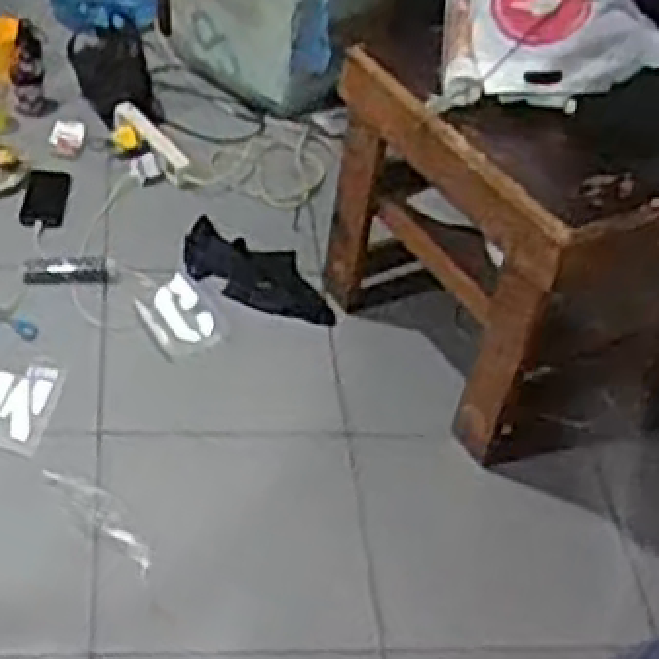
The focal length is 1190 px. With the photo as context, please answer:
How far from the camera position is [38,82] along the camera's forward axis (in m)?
2.39

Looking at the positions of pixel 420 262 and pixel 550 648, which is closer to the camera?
pixel 550 648

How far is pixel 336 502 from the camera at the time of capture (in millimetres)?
1786

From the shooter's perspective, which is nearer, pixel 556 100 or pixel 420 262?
pixel 556 100

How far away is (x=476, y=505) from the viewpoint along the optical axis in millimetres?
1795

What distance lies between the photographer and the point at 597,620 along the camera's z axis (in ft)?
5.67

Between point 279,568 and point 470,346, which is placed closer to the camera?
point 279,568

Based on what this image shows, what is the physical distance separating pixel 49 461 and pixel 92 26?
3.624 feet

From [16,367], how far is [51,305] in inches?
6.01

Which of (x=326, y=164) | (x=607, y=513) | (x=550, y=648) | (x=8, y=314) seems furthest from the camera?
(x=326, y=164)

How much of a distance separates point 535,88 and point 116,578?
0.90 metres

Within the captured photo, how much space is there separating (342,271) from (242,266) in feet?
0.61

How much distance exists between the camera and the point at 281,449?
182.0cm

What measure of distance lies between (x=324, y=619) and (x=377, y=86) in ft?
2.53

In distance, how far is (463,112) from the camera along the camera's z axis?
1.72 meters

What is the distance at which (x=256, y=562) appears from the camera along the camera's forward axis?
172.3 cm

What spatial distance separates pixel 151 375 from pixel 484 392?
0.54 meters

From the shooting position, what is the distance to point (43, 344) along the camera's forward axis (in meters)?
1.94

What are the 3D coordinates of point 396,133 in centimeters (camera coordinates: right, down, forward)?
(10.0, -29.2, 179.7)

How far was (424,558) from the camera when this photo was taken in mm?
1774

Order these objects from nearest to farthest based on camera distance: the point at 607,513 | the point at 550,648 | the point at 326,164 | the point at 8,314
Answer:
the point at 550,648 < the point at 607,513 < the point at 8,314 < the point at 326,164

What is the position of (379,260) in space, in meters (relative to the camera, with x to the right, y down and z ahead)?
(0.083, -0.117, 2.024)

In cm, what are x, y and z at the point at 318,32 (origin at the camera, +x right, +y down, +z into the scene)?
(-2.1, -56.8, 229.4)
